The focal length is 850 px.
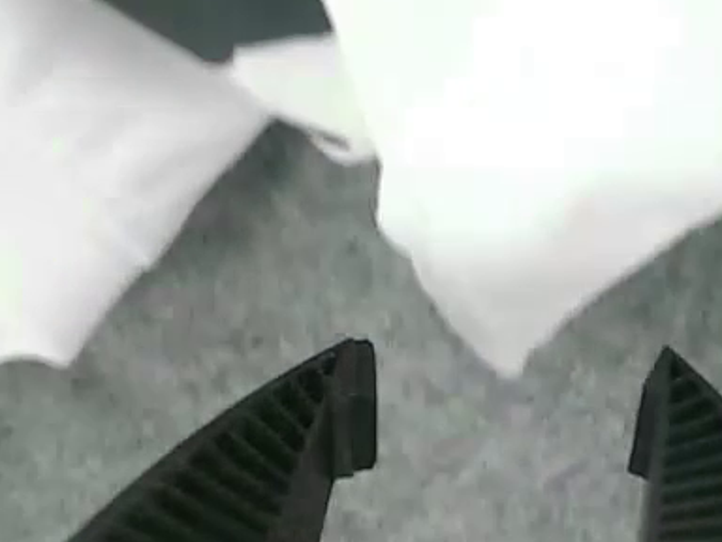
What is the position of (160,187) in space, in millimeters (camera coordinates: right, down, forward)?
(-28, -12, 121)

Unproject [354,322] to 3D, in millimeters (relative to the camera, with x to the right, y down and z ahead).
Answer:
(-1, 10, 160)

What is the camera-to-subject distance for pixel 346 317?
16.0 cm

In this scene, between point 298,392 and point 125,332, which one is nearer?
point 298,392

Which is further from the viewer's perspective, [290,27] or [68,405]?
[68,405]

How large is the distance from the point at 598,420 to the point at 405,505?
0.046 m

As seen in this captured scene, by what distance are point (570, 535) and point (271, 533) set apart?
4.23 inches

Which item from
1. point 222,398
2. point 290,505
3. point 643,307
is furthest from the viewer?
point 222,398

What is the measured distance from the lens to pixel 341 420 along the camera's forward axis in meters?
0.120

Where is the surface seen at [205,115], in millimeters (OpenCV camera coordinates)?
(-21, -21, 115)

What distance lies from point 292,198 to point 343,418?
0.146 ft

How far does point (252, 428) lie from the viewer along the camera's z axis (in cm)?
11.2

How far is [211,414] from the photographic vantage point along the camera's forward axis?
6.90 inches

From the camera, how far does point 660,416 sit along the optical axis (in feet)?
0.356

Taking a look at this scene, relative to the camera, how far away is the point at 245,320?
0.533 feet

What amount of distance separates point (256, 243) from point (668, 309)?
76 mm

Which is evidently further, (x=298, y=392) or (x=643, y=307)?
(x=643, y=307)

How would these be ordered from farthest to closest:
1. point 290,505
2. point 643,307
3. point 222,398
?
point 222,398, point 643,307, point 290,505

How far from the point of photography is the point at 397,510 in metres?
0.184

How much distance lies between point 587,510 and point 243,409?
0.096 m

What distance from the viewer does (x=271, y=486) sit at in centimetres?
10.3

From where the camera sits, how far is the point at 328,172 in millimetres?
145

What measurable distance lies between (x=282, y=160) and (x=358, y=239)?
0.019 m
